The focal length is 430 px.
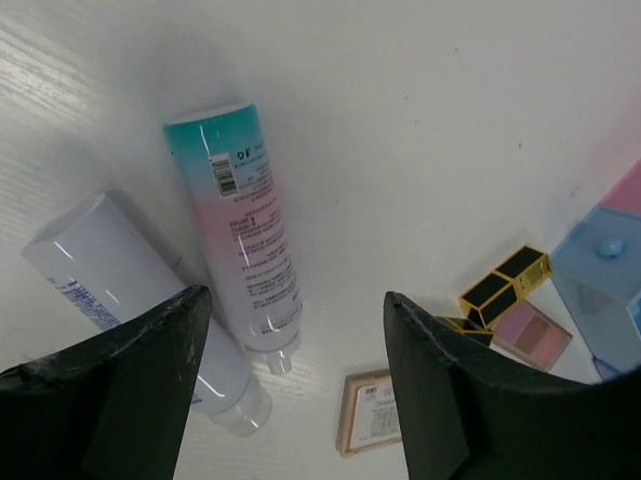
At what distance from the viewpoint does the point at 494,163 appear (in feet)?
1.012

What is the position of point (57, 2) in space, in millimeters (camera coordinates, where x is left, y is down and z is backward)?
(112, -101, -178)

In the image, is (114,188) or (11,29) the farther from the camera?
(114,188)

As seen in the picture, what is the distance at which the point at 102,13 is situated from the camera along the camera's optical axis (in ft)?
0.610

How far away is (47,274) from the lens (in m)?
0.178

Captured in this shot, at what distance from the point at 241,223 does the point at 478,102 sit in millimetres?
186

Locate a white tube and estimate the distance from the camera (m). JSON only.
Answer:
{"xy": [139, 301], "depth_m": 0.194}

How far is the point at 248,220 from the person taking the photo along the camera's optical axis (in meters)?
0.199

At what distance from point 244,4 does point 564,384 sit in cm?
21.2

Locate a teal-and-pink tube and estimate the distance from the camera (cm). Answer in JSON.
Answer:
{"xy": [249, 218], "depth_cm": 19.9}

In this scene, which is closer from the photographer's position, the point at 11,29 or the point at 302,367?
the point at 11,29

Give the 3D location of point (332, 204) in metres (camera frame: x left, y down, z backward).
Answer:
(-0.007, -0.022, -0.264)

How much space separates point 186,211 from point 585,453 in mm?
213

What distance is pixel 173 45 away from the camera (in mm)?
201

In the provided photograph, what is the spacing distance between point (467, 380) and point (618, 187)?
387 millimetres

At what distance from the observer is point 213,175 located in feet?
0.616

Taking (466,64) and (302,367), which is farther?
(302,367)

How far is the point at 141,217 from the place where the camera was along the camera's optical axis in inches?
8.64

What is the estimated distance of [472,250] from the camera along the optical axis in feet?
1.073
